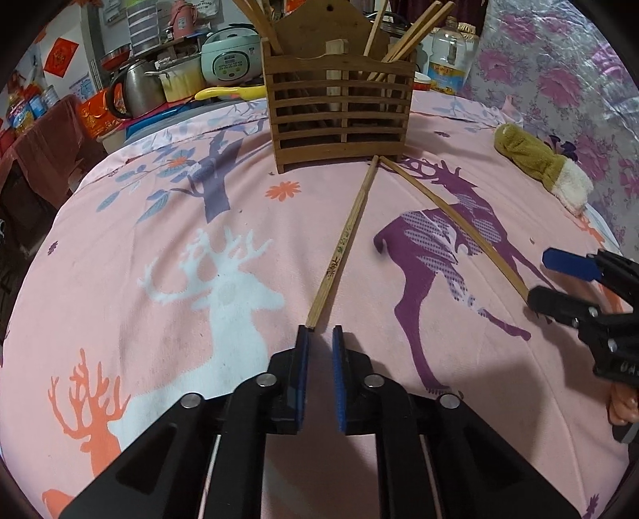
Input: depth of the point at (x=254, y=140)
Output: approx. 26.4 centimetres
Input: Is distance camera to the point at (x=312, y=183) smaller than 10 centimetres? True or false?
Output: false
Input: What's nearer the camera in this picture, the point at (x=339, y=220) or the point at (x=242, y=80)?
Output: the point at (x=339, y=220)
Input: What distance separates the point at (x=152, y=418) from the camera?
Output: approx. 9.2 centimetres
